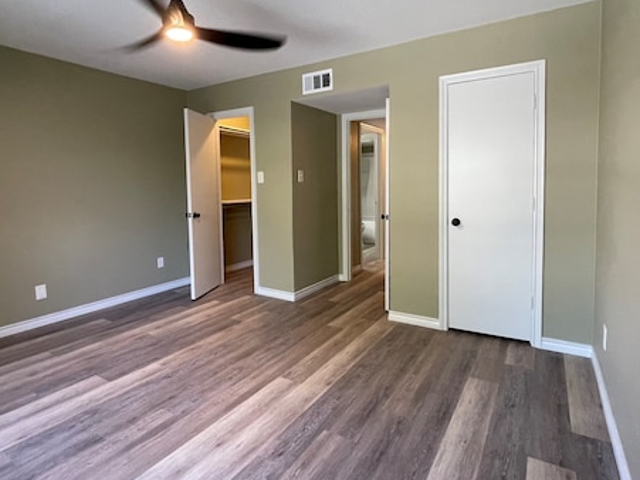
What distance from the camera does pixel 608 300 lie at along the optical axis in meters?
2.03

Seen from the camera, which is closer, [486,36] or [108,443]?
[108,443]

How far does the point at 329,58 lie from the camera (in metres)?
3.29

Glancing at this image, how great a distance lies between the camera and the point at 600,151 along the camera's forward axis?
227 cm

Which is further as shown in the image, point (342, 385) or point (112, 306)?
point (112, 306)

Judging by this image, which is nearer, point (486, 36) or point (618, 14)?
point (618, 14)

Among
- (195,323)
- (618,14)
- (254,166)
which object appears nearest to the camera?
(618,14)

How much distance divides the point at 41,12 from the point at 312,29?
1.84 metres

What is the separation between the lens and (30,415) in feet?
6.92

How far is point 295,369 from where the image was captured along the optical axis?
8.26 ft

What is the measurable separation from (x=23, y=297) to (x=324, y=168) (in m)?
3.12

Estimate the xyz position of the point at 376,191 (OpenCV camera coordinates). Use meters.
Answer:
(0.91, -0.81, 5.77)

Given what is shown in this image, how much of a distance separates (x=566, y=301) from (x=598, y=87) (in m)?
1.46

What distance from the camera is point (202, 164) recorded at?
403 cm

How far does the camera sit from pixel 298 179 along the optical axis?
12.7 feet

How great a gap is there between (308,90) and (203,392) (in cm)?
272

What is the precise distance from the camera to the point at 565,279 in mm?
2573

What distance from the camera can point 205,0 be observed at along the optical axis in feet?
7.27

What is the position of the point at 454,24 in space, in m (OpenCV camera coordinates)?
(1.01, -1.61, 2.58)

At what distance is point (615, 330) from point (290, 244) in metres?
2.75

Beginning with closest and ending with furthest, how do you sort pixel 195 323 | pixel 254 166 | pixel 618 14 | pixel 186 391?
pixel 618 14, pixel 186 391, pixel 195 323, pixel 254 166

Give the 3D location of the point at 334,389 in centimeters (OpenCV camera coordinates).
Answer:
(9, 88, 227)

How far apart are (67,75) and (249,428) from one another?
138 inches
